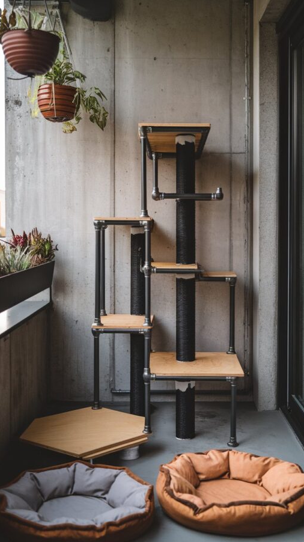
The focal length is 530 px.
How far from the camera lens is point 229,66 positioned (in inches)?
157

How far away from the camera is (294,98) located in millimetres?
3600

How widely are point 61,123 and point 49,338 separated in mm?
1657

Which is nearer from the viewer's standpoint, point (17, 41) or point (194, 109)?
point (17, 41)

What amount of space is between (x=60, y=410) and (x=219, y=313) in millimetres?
1394

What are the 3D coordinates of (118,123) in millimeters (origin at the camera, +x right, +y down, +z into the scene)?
(-255, -1128, 4013)

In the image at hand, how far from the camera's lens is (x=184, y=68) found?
397cm

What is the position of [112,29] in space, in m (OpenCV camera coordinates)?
(-0.30, -1.83, 3.97)

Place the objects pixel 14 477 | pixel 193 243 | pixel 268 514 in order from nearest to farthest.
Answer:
1. pixel 268 514
2. pixel 14 477
3. pixel 193 243

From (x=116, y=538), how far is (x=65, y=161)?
8.83ft

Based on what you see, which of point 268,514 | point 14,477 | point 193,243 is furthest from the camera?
point 193,243

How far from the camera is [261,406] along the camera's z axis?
12.8 feet

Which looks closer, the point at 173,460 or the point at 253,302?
the point at 173,460

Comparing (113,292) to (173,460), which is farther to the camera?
(113,292)

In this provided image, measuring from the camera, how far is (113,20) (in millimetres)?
3967

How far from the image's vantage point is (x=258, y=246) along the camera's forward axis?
380 centimetres

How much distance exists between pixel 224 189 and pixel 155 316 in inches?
44.0

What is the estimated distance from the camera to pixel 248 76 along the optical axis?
3964mm

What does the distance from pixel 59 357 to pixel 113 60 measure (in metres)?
2.32

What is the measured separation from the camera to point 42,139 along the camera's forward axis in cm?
401

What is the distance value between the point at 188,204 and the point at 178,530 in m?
1.94

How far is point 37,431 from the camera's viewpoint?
3.23 m

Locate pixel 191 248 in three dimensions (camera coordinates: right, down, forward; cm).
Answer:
(27, -15, 351)
